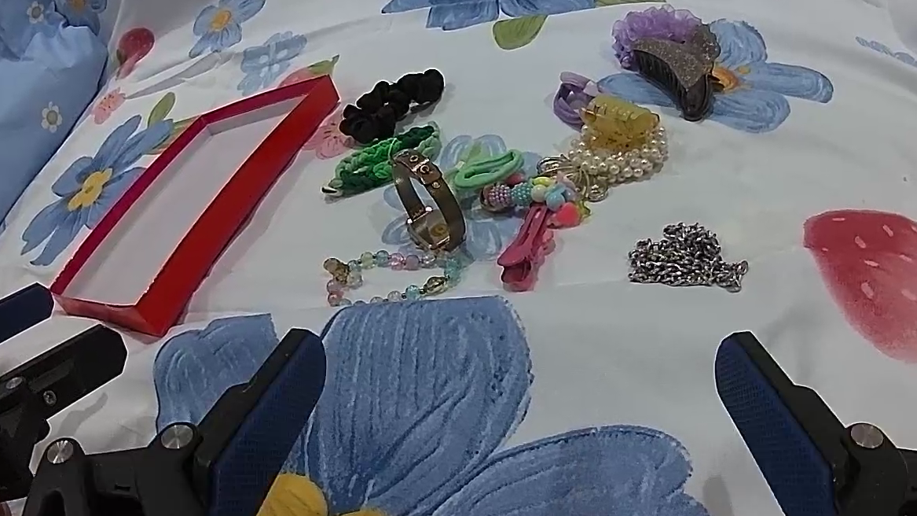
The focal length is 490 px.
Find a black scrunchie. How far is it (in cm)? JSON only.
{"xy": [373, 119], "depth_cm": 36.0}
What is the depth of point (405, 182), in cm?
27.2
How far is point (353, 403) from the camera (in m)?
0.177
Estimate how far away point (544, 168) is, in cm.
29.9
